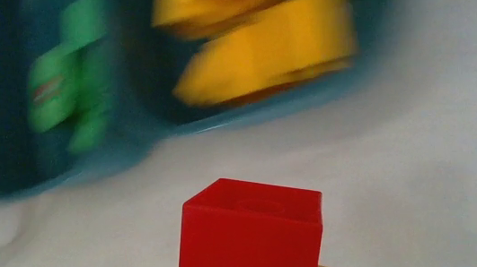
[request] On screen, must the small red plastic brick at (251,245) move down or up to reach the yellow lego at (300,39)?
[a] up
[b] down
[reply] [a] up
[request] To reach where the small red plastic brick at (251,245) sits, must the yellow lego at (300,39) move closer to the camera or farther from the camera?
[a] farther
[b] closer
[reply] [b] closer
